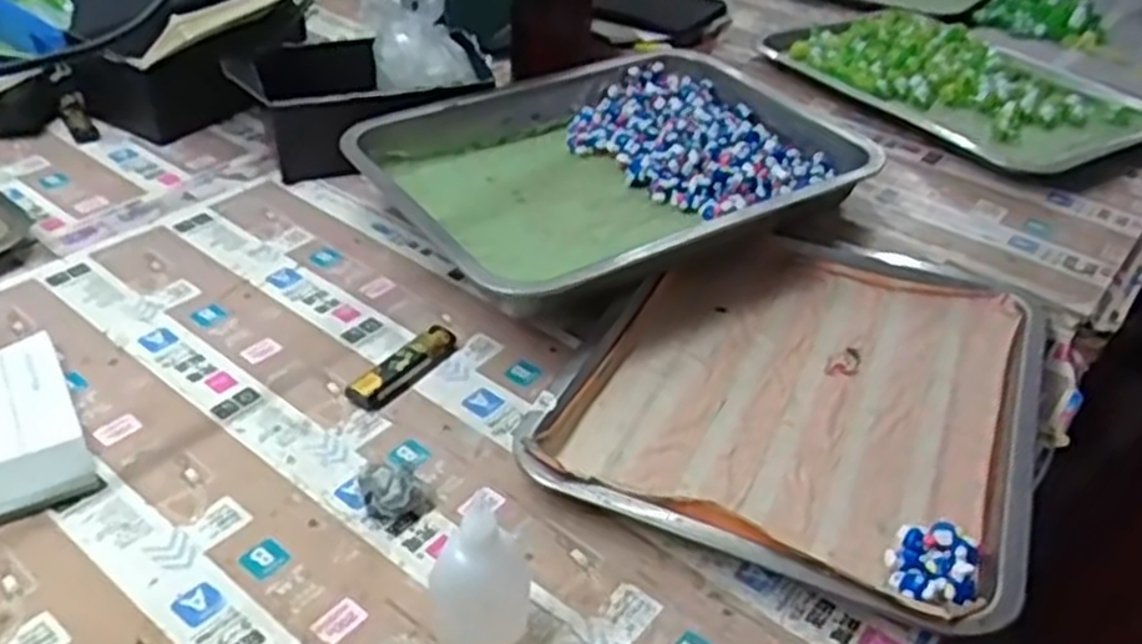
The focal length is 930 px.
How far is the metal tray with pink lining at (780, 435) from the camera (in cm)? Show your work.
Opposite edges: (517, 428), (1025, 597)
True span ≈ 33.0 cm
Span in pixels = √((1025 − 517)² + (597 − 428)²) = 535 px
Distance from the camera = focal length × true span ÷ span in pixels = 930 × 33.0 ÷ 535 = 57.4 cm
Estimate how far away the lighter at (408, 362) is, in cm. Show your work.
Opposite edges: (354, 404), (451, 331)
True span ≈ 7.6 cm
Span in pixels = √((451 − 354)² + (404 − 331)²) = 121 px
Distance from the camera = focal length × true span ÷ span in pixels = 930 × 7.6 ÷ 121 = 58.4 cm
